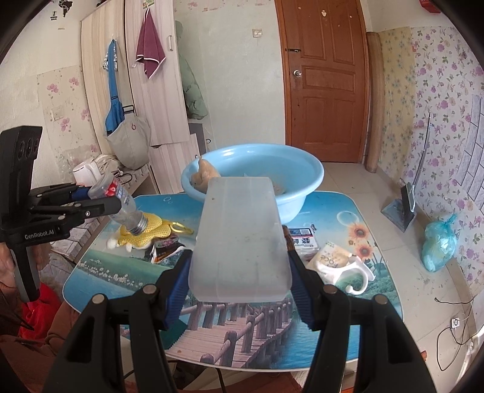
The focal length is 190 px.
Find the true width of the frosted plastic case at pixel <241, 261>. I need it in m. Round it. 0.06 metres
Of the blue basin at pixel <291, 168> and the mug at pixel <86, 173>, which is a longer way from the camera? The mug
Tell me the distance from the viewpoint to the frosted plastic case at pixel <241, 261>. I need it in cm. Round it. 11 centimetres
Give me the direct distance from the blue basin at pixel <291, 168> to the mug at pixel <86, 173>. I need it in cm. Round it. 77 centimetres
